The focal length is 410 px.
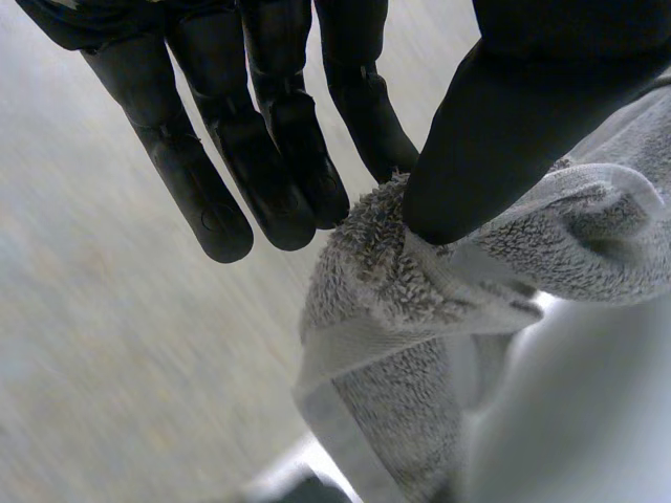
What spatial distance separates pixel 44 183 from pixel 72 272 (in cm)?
13.4

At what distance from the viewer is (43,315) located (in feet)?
1.823

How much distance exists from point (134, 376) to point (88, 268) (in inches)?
6.60

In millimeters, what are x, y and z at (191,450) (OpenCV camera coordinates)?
(-211, 283, 593)

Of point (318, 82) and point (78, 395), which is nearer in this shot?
point (78, 395)

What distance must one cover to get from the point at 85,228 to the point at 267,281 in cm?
27.6

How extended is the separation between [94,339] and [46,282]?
0.101m

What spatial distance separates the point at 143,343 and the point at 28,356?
13.9 cm

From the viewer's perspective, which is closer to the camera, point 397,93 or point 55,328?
point 55,328

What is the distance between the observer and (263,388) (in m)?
0.642

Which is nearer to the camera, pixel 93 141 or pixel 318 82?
pixel 93 141

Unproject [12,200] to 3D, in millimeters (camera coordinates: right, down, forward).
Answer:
(-449, -75, 564)

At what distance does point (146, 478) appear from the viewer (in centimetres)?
56.8

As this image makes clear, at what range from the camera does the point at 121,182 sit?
0.616 m

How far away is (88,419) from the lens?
1.823 feet

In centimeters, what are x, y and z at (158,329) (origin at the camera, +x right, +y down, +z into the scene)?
(-26.1, 11.0, 60.3)

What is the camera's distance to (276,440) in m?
0.636

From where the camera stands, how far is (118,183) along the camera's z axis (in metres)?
0.615

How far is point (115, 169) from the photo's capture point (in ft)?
2.022

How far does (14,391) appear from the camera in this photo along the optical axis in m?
0.532

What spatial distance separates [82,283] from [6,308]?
92 millimetres
